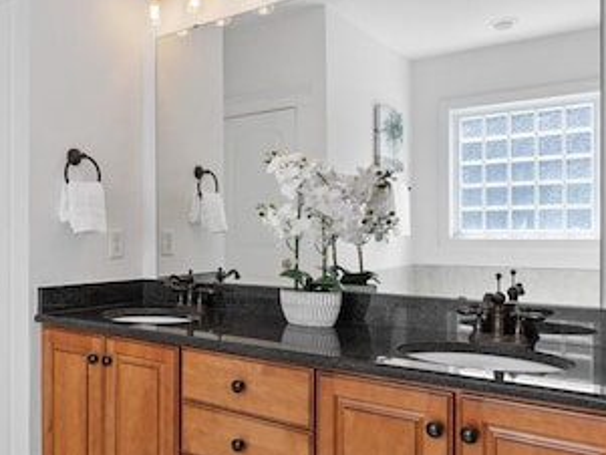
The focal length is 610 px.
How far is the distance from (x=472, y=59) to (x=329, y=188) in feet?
1.98

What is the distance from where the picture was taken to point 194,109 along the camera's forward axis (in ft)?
8.35

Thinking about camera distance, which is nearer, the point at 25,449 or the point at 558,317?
the point at 558,317

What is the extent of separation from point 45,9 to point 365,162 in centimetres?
134

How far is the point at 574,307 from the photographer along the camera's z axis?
1.81 meters

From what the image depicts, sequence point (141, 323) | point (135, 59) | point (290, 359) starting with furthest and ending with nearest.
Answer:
point (135, 59) → point (141, 323) → point (290, 359)

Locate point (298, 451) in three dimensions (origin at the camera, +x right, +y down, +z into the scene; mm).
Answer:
(-18, 574, 1568)

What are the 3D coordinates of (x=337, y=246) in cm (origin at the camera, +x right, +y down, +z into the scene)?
(11, 7, 215)

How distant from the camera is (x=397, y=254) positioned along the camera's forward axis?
2.08 metres

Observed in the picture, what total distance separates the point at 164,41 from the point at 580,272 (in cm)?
184

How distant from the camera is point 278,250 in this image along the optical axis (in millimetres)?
2343

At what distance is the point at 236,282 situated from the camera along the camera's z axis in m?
2.44

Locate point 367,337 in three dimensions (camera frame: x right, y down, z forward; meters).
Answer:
(0.18, 0.33, 1.88)

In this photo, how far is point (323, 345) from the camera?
169 cm

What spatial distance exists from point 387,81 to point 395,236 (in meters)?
0.53

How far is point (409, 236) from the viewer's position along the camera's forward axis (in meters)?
2.08

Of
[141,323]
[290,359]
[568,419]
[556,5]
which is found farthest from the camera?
[141,323]

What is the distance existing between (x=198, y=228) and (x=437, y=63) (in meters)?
1.11

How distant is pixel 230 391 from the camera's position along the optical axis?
5.54 feet

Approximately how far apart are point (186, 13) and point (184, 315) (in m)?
1.26

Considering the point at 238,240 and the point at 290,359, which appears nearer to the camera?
the point at 290,359

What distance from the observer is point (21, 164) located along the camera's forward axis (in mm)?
2186

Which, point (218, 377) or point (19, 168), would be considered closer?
point (218, 377)
